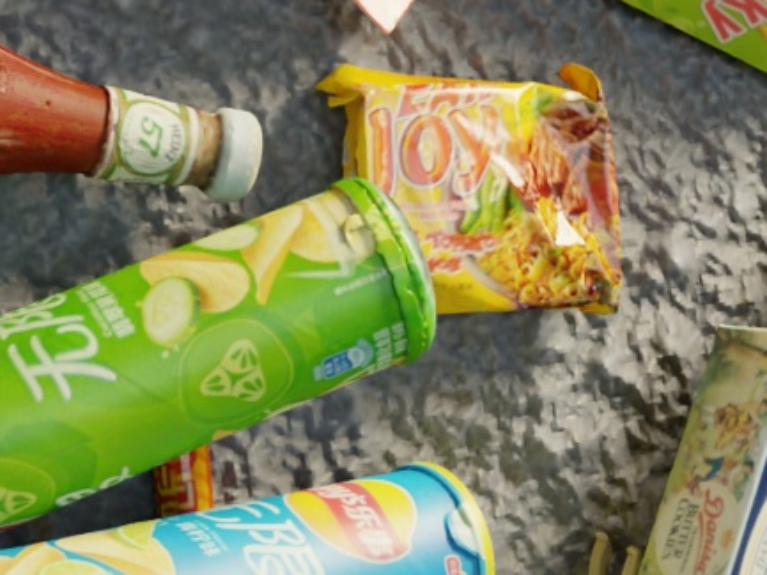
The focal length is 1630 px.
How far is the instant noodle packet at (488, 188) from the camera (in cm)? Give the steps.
Edges: (343, 175), (615, 175)
True size ≈ 11.1 cm
Size in the image = 615 − 343 = 272 px
Distance from the camera = focal length × true size ÷ size in the image = 1630 × 11.1 ÷ 272 = 66.5 cm
